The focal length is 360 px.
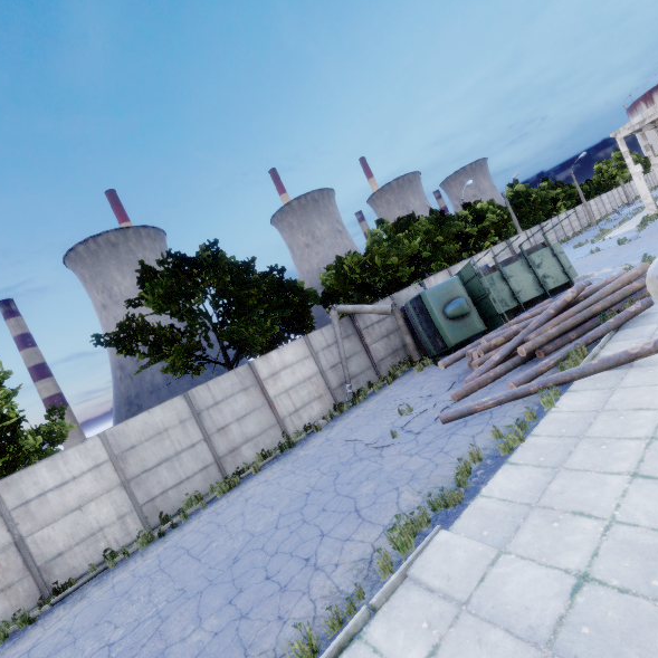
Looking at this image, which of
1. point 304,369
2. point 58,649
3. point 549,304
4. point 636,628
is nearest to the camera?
point 636,628

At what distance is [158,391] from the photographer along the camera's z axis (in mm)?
76670

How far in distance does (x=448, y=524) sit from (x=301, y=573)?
2.77 metres

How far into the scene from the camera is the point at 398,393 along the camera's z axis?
48.0 feet

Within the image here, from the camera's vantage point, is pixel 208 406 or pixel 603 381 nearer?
pixel 603 381

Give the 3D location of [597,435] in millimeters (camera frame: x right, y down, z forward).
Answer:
(4809, 1922, 6447)

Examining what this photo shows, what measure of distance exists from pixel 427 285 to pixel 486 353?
33.3 ft

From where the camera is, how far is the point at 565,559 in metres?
4.38

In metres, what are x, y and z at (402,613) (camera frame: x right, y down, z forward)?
(0.97, 3.75, 4.62)

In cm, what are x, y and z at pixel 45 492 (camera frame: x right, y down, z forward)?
(-864, 499, 1065)

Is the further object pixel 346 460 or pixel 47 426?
pixel 47 426

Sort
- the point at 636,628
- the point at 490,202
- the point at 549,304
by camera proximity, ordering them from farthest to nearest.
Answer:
1. the point at 490,202
2. the point at 549,304
3. the point at 636,628

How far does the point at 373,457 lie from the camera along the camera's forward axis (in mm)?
9706

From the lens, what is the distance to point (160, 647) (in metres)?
6.04

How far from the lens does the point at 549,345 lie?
1125cm

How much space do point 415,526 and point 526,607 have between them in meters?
2.18

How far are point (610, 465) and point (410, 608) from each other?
3773mm

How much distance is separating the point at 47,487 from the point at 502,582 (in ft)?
41.3

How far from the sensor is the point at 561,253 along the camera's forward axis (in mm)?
18360

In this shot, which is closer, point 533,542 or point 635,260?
point 533,542

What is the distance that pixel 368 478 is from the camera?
28.4 ft

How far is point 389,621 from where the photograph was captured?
181 inches

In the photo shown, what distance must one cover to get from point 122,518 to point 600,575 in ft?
42.0
